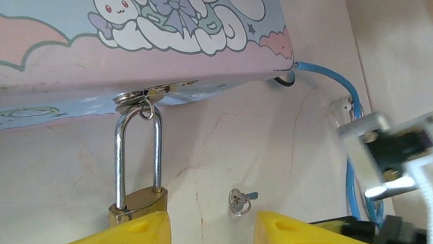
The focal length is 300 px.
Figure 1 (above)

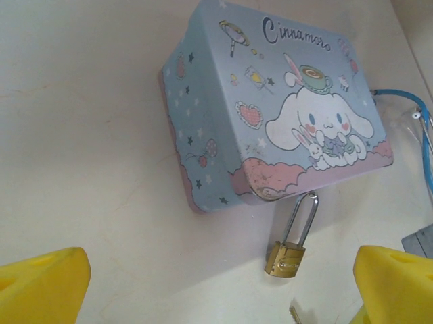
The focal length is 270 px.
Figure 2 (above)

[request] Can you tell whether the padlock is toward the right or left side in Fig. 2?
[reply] right
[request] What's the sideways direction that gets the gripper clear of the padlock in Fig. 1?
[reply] right
